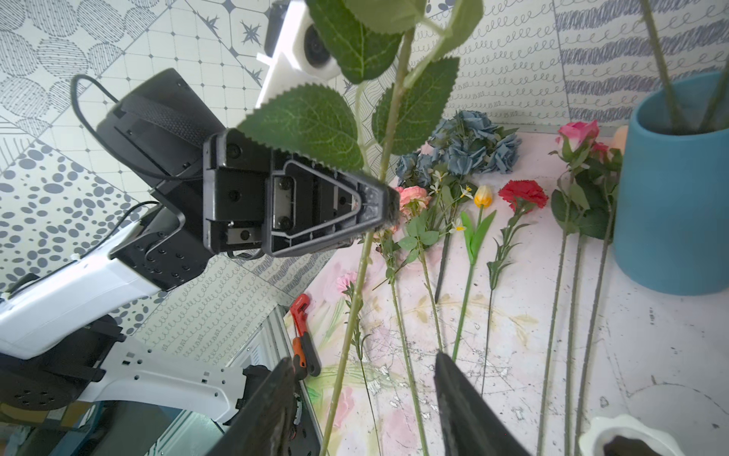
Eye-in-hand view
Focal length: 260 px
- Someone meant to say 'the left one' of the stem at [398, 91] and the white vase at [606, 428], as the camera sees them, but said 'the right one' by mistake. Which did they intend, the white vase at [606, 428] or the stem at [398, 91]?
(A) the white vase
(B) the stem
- (B) the stem
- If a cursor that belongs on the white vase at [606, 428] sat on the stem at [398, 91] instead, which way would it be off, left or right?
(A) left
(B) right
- (A) left
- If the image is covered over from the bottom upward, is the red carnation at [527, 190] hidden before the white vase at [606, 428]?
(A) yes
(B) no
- (B) no
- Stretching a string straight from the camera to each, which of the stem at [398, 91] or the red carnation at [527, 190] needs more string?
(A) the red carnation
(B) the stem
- (A) the red carnation
